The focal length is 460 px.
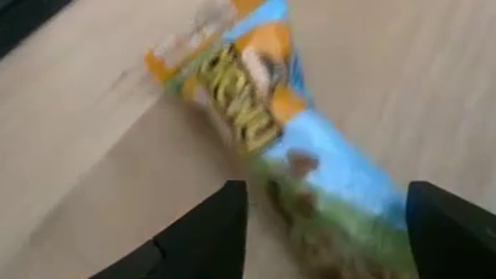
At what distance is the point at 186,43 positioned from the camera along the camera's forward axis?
0.461 feet

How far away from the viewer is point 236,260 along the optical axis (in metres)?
0.091

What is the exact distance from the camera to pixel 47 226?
0.126 meters

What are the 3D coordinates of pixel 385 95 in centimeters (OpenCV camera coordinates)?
(4.4, -1.4, 14.6)

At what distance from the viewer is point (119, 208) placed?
12.9cm

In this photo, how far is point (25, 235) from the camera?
12.4 centimetres

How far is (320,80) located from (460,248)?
7.9cm

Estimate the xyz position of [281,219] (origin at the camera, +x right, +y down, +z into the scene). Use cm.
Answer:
(1.0, 2.2, 12.7)

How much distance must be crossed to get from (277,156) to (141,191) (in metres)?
0.041

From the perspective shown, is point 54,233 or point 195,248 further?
point 54,233

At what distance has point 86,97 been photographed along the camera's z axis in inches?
5.49

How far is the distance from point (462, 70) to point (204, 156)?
0.091 meters

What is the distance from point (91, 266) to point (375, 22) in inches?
4.58

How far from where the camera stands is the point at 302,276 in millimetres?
125

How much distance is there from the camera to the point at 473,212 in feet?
0.278

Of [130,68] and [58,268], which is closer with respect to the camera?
[58,268]

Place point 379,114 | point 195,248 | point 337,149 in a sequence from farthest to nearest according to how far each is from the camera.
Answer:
point 379,114 > point 337,149 > point 195,248

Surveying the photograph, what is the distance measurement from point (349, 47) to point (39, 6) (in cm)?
10.1

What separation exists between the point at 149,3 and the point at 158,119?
4.2 centimetres

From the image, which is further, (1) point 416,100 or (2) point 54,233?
(1) point 416,100

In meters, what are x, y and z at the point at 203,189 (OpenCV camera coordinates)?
(-0.012, 0.014, 0.132)

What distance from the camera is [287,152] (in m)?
0.116

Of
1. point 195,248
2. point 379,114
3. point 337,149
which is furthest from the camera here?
point 379,114
